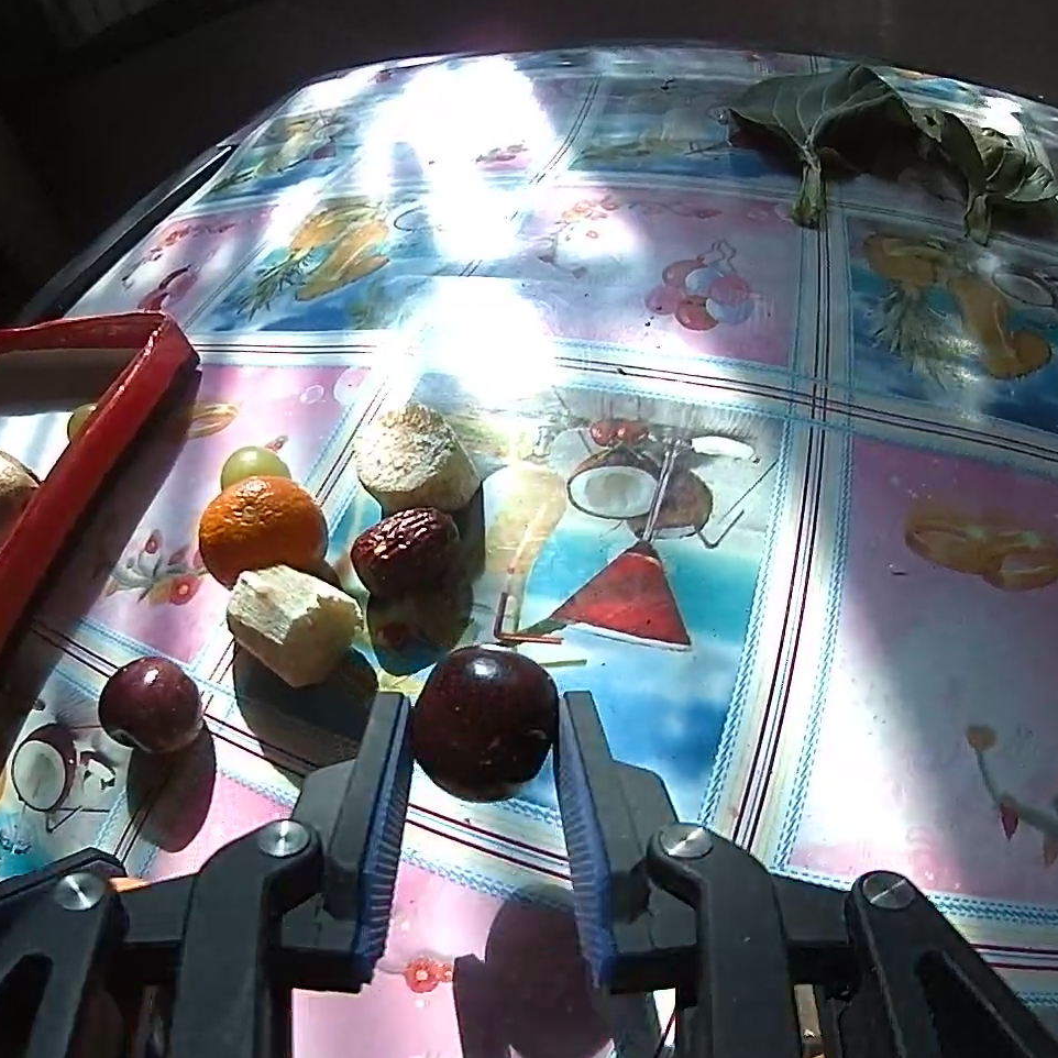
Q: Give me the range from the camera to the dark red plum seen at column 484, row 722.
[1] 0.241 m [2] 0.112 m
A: [2] 0.112 m
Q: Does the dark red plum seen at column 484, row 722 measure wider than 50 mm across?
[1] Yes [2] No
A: [2] No
